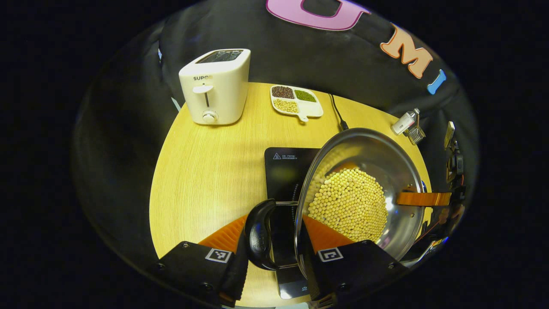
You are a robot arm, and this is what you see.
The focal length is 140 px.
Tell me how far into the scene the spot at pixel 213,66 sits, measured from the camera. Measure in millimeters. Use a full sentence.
From where the picture was taken, the spot at pixel 213,66 is about 168 mm away.
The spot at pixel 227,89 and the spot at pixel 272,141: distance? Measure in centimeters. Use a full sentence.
The estimated distance from the spot at pixel 272,141 to the spot at pixel 227,89 is 15.4 cm.
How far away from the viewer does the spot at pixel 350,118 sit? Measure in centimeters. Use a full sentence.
From the lens, the spot at pixel 350,118 is about 41.0 cm away.
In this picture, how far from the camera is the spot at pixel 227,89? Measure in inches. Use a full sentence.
The distance from the camera to the spot at pixel 227,89 is 8.2 in.
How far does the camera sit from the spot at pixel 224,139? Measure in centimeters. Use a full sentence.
From where the picture was taken, the spot at pixel 224,139 is about 27.8 cm away.
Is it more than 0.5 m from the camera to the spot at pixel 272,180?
no
